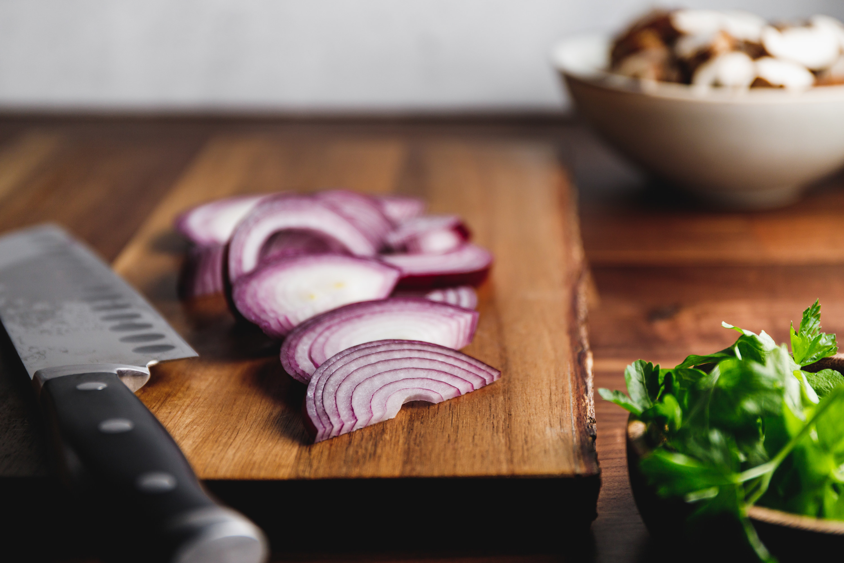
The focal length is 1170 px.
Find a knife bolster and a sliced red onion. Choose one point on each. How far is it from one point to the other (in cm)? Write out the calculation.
Knife bolster: pixel (120, 370), depth: about 38.7 cm
Sliced red onion: pixel (374, 327), depth: about 42.2 cm
Offset across the image: about 8.4 cm
Depth offset = 42.2 - 38.7 = 3.5 cm
Straight-line distance = sqrt(offset across the image^2 + depth offset^2) = sqrt(8.4^2 + 3.5^2) = 9.1 cm
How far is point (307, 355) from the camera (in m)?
0.41
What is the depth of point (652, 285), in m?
0.53
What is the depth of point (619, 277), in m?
0.54
